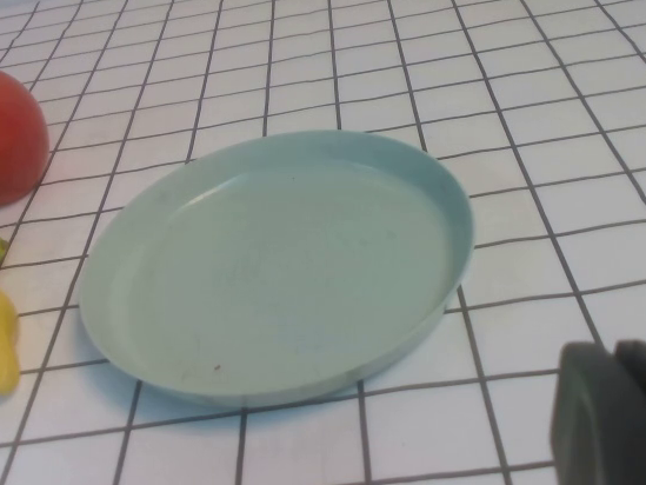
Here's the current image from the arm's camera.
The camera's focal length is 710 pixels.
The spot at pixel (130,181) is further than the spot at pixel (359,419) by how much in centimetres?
16.9
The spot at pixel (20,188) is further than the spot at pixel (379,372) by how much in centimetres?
14.8
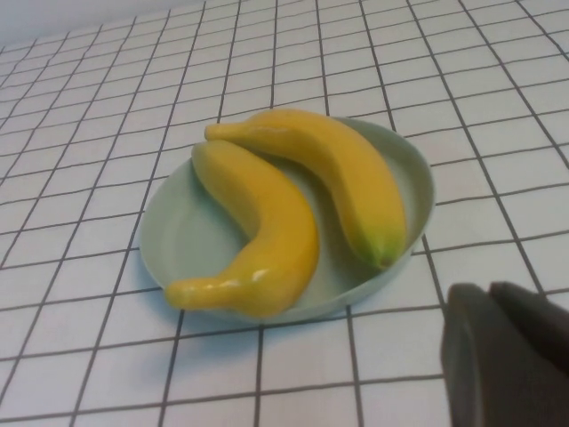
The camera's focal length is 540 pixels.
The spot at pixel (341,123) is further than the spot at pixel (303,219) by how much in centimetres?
6.9
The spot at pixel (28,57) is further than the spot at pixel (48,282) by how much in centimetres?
36.7
